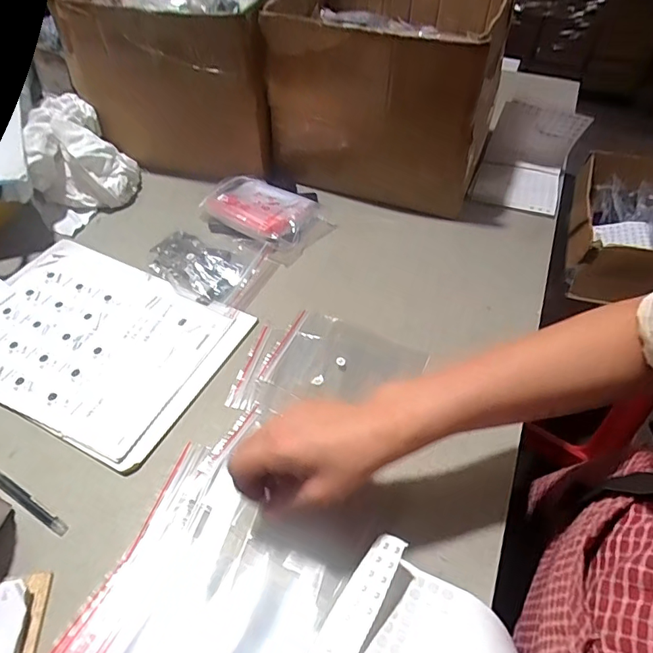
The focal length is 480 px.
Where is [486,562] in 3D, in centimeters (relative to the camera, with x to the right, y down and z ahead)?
(13.6, 20.1, 41.1)

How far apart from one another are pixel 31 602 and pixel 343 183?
0.692 m

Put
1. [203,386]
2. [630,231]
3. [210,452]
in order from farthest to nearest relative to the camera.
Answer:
1. [630,231]
2. [203,386]
3. [210,452]

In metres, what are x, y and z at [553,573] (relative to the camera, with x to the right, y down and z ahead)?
(0.173, 0.187, 0.367)

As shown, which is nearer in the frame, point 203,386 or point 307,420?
point 307,420

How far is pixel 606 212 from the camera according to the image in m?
0.964

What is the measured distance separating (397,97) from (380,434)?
0.499 metres

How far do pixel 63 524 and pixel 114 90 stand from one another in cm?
63.9

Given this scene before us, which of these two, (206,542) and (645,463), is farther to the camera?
(206,542)

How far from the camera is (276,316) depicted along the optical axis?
0.604 m

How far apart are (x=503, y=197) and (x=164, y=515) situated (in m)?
0.653

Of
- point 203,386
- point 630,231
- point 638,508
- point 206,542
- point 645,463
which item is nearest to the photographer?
point 638,508

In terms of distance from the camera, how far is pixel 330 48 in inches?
25.82

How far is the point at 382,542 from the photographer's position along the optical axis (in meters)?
0.391

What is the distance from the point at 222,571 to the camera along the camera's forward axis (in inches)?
15.76

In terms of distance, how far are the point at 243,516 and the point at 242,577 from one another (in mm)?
50

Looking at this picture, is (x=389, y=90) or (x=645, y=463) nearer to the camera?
(x=645, y=463)

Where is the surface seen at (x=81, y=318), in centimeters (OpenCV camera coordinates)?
(-30.1, -1.0, 59.2)

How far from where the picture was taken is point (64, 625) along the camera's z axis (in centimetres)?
37.4

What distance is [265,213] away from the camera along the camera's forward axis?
0.690m

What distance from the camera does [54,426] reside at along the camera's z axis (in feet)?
1.609

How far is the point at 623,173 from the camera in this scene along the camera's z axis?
1.028 m

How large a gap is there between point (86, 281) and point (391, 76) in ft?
1.600
